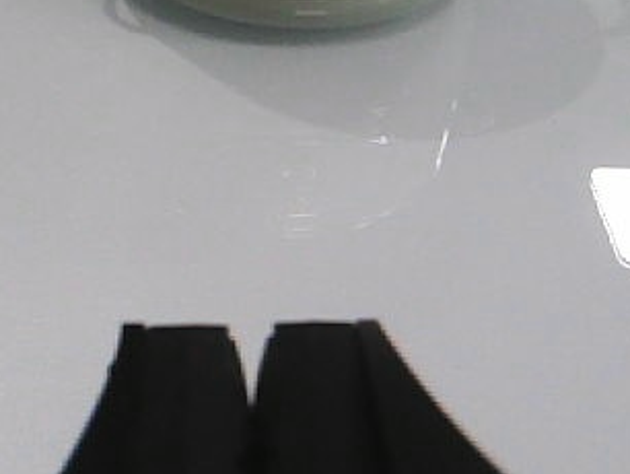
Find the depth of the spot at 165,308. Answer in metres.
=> 0.424 metres.
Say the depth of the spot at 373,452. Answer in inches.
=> About 3.7 inches from the camera.
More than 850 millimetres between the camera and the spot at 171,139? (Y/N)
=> N
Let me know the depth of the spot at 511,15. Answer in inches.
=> The spot at 511,15 sits about 24.9 inches away.
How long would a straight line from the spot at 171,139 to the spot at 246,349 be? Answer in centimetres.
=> The distance is about 14.5 centimetres.
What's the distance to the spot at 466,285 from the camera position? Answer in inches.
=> Close to 17.5 inches.
